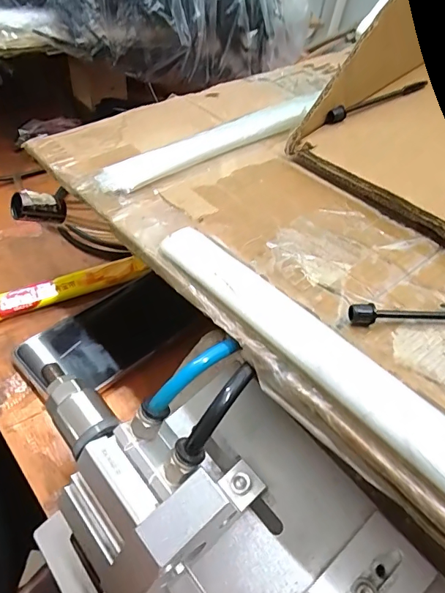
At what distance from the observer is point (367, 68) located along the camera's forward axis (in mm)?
349

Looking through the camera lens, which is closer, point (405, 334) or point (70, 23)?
point (405, 334)

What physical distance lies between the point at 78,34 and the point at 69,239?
0.247m

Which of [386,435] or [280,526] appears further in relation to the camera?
[280,526]

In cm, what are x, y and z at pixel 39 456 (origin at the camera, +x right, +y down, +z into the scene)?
(-12.6, 11.1, 29.7)

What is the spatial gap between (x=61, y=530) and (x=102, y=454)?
80mm

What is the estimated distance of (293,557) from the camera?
0.747 feet

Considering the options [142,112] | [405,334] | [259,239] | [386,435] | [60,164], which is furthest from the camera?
[142,112]

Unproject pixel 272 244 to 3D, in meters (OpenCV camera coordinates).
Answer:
(0.031, -0.032, 0.266)

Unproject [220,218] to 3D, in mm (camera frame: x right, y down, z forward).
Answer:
(-1, -52, 285)

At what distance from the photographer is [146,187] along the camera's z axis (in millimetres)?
303

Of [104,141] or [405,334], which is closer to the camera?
[405,334]

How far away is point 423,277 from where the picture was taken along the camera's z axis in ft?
0.829

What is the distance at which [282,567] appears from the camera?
0.226 m

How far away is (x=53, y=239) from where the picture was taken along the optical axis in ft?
1.497

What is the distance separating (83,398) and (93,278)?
7.20 inches

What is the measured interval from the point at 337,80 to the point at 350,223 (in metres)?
0.129

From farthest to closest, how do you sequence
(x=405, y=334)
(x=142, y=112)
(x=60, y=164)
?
(x=142, y=112) → (x=60, y=164) → (x=405, y=334)

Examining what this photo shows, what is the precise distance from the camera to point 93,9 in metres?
0.495

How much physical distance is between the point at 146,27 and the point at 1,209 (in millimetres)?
284

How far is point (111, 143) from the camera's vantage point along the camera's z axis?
346 millimetres

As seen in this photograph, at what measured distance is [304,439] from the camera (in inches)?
9.97

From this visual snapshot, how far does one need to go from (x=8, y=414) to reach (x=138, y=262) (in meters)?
0.173
